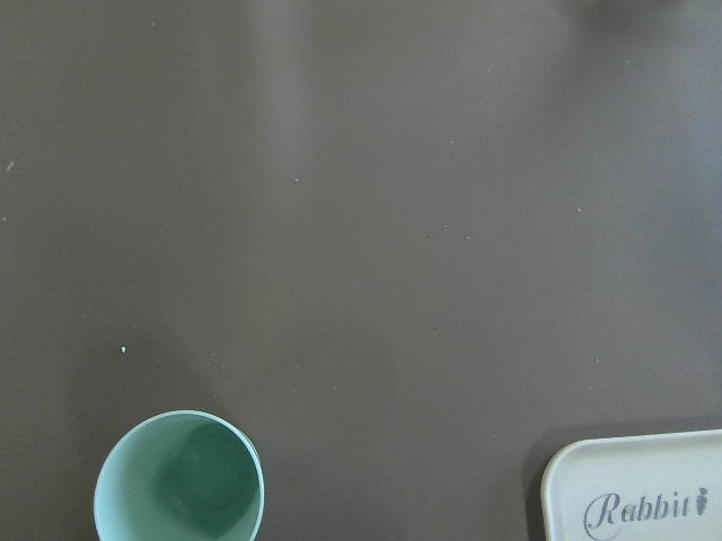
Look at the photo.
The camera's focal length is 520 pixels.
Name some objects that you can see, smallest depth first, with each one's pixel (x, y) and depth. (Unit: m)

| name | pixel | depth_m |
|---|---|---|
| light green cup | [184, 475] | 0.312 |
| white rectangular tray | [666, 487] | 0.336 |

